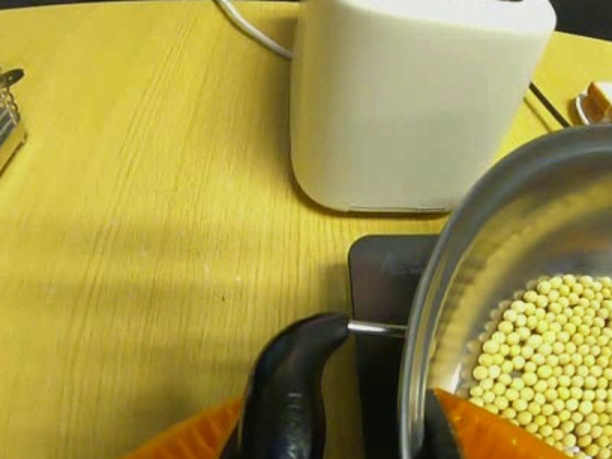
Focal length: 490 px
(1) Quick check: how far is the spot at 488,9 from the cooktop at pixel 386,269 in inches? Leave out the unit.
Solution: 5.7
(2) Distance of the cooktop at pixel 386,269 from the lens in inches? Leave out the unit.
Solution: 8.5
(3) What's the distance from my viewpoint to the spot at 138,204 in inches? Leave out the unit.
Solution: 12.8
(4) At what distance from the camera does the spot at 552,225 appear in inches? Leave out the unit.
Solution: 8.1
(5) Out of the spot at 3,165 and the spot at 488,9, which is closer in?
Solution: spot at 488,9
